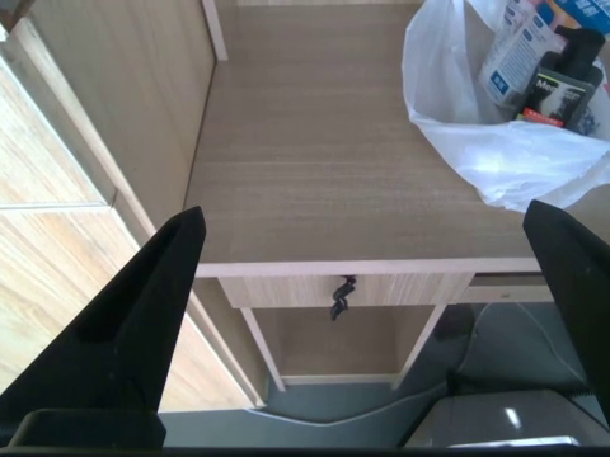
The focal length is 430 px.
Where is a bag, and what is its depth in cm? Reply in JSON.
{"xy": [525, 160], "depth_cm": 40.5}
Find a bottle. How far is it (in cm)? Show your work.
Position in the image: (568, 78)
Edges: (539, 66), (592, 93)
Span in the image = √((592 - 539)² + (93 - 66)²) = 59 px
Physical span ≈ 5.8 cm
Distance = focal length · physical span / span in the image = 430 · 5.8 / 59 = 42.3 cm
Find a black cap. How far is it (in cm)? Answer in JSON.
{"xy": [585, 39], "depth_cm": 39.4}
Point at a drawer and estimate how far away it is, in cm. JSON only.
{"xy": [413, 287], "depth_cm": 49.8}
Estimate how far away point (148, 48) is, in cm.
36.4
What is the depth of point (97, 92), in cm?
27.8
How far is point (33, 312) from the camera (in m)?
0.474
